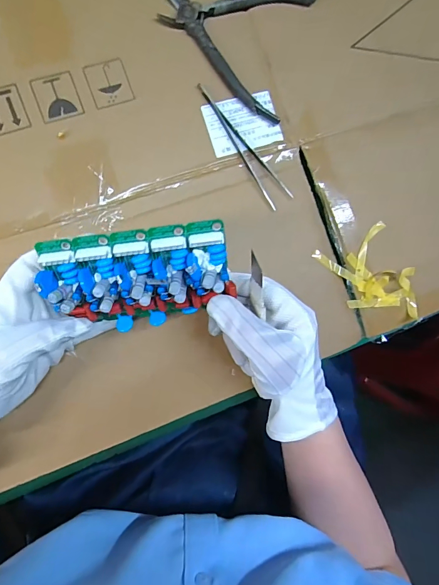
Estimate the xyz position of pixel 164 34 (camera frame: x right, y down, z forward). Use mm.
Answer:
(-51, -235, 331)

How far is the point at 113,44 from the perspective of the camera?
12.78 inches

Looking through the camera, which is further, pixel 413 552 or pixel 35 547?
pixel 413 552

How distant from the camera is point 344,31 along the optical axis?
1.211 feet

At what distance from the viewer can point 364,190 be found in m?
0.364

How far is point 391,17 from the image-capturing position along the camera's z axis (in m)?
0.381

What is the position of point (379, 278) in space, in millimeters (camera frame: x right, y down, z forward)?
(155, -13, 359)

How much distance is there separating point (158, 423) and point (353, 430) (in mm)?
349

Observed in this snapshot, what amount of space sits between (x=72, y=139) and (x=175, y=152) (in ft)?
0.299

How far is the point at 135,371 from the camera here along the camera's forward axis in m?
0.318

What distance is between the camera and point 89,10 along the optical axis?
321 millimetres

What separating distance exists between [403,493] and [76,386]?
1.531m

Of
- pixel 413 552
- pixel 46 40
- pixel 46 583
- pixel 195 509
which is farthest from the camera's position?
pixel 413 552

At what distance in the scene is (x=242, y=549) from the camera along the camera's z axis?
293 millimetres

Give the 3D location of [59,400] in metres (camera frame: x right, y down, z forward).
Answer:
(-0.137, 0.092, 0.305)

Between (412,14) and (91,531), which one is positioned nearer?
(91,531)

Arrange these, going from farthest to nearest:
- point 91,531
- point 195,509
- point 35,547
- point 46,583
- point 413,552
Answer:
point 413,552 → point 195,509 → point 91,531 → point 35,547 → point 46,583

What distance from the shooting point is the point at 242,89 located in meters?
0.337

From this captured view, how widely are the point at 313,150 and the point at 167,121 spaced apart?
142 millimetres

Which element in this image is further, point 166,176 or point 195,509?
point 195,509

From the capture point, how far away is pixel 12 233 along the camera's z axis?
12.05 inches

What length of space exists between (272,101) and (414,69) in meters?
0.157

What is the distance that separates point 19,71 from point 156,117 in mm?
122
